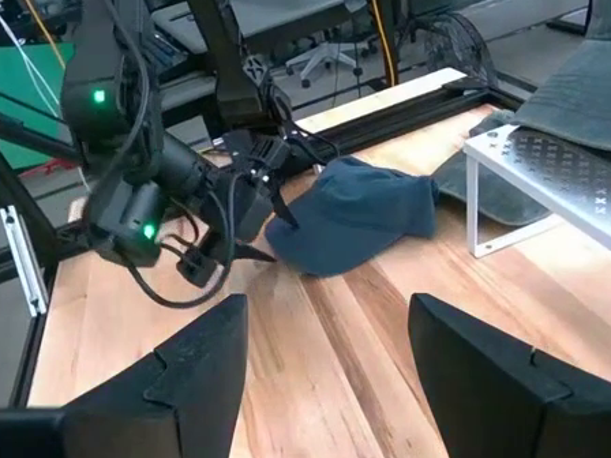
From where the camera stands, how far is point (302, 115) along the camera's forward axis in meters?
3.054

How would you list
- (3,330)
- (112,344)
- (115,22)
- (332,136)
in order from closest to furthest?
(115,22) → (112,344) → (3,330) → (332,136)

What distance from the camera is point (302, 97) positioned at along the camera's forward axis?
10.785 feet

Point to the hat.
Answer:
(360, 214)

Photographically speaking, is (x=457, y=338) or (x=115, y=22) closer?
(x=457, y=338)

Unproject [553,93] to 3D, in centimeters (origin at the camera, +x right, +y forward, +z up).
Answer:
(17.0, 30.7, 9.3)

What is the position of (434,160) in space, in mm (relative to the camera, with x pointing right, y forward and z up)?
(187, 647, 100)

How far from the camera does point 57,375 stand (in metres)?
0.477

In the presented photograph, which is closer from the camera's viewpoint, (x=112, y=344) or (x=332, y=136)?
(x=112, y=344)

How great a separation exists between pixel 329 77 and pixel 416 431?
3391 mm

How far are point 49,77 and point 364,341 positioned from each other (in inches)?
134.03

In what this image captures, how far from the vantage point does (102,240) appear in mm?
362

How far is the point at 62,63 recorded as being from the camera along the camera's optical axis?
302.7 cm

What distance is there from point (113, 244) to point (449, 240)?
35.7 cm

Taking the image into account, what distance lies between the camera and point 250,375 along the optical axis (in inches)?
16.69

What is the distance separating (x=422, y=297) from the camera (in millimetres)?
102

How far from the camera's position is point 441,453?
0.332 metres

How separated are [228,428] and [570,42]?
11.922ft
